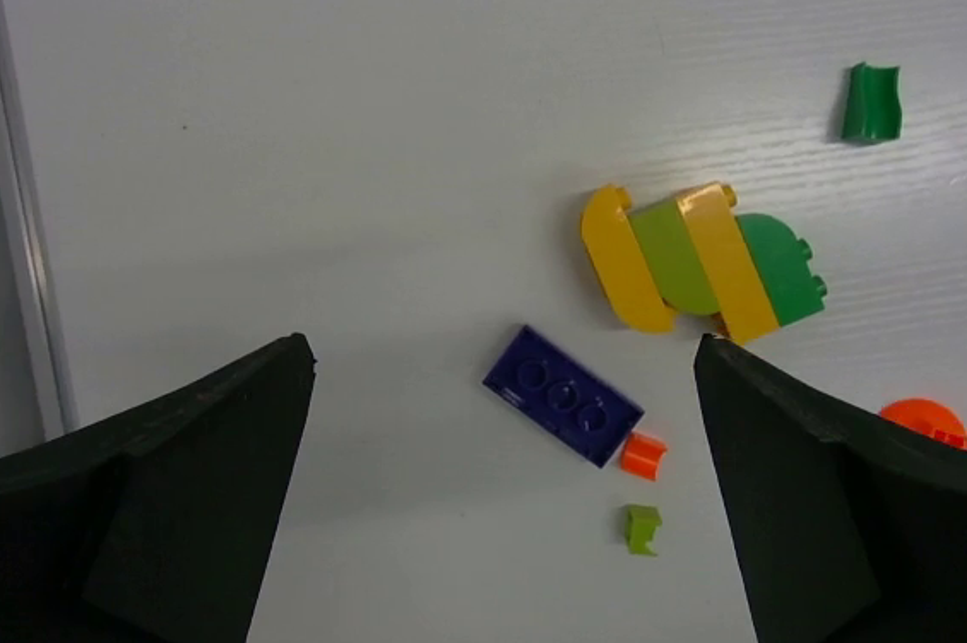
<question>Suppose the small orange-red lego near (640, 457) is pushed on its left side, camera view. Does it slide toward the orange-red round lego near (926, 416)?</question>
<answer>yes</answer>
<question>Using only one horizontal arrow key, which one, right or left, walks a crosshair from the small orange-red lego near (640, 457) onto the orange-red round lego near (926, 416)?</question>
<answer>right</answer>
